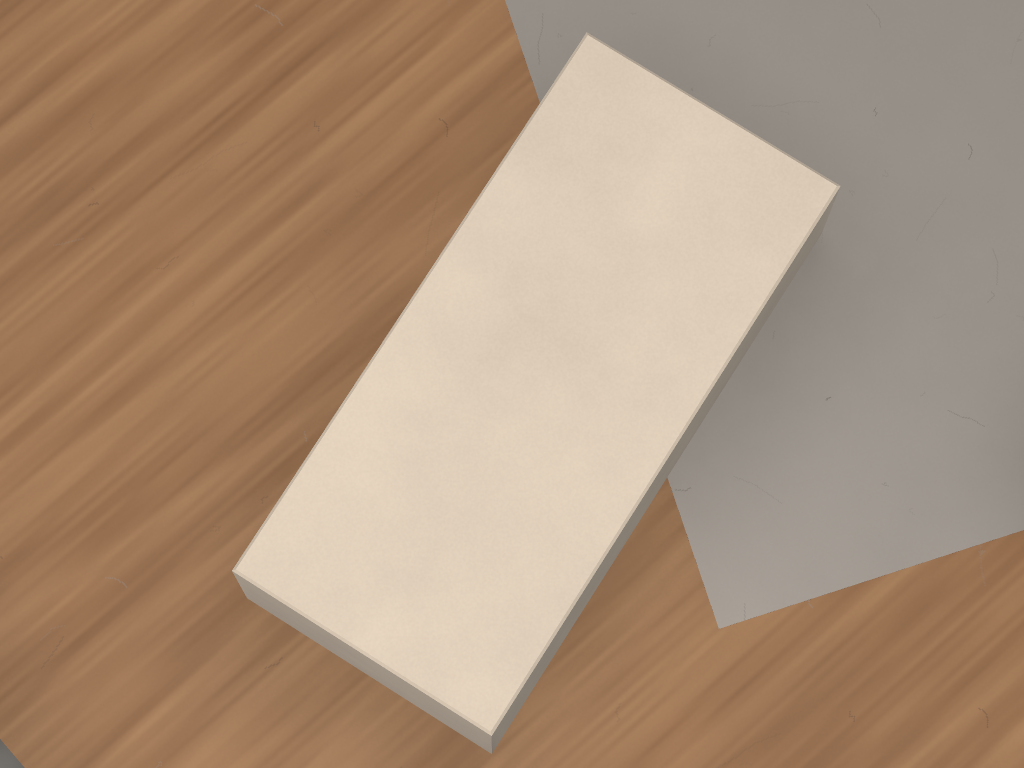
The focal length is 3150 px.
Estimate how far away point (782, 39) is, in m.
0.915
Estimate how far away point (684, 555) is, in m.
0.884
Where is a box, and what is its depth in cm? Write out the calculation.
Location: (536, 391)
Edge pixels: (358, 668), (712, 109)
Size in the image = sqrt((712 - 358)^2 + (668 - 109)^2) = 662 px
True size: about 17.9 cm
Distance = focal length * true size / size in the image = 3150 * 17.9 / 662 = 85.2 cm
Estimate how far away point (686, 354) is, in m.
0.841
